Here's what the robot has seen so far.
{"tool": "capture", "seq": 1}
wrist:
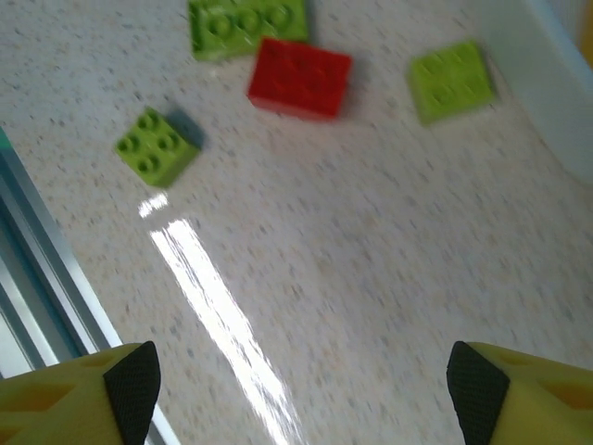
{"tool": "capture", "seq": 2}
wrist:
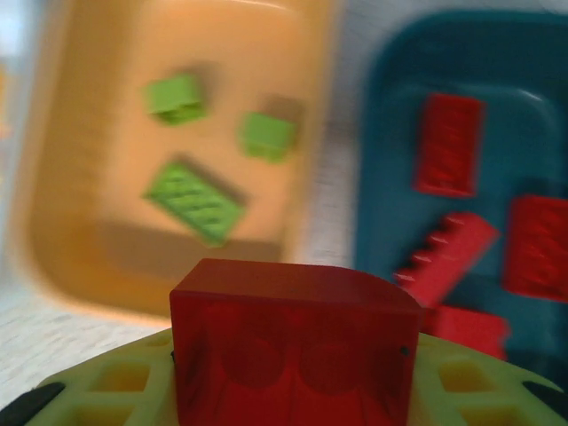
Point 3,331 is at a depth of 10 in.
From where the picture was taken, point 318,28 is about 9 in away.
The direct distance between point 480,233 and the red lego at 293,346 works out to 8 in.
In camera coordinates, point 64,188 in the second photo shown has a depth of 9 in.
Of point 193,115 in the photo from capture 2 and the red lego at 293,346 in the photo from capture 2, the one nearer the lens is the red lego at 293,346 in the photo from capture 2.
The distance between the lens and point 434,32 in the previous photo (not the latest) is 8 in.
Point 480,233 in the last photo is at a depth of 8 in.
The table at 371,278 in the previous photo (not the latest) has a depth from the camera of 8 in.
